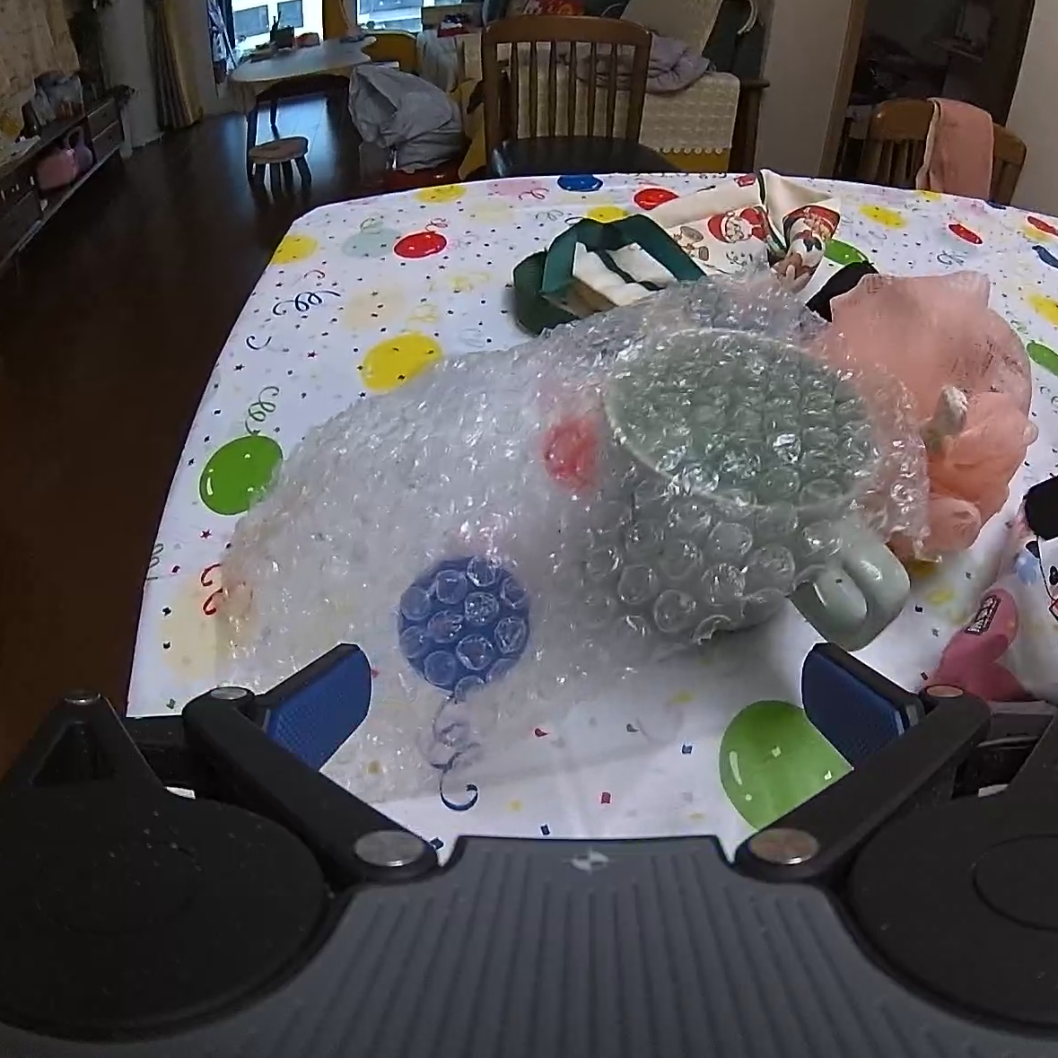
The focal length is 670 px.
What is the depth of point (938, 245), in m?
0.513
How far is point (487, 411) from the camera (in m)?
0.211
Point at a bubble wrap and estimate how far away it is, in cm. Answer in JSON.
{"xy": [556, 512], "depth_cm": 19.6}
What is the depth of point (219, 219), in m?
2.243
